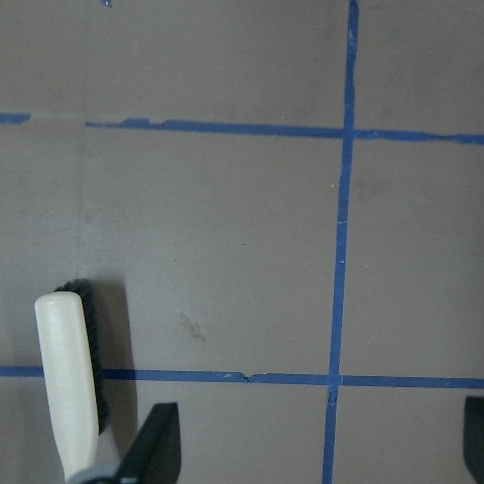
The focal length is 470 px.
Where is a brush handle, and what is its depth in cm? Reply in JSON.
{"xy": [57, 310], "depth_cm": 39.3}
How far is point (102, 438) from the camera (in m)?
0.454
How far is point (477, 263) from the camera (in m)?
0.462
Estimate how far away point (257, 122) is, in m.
0.451
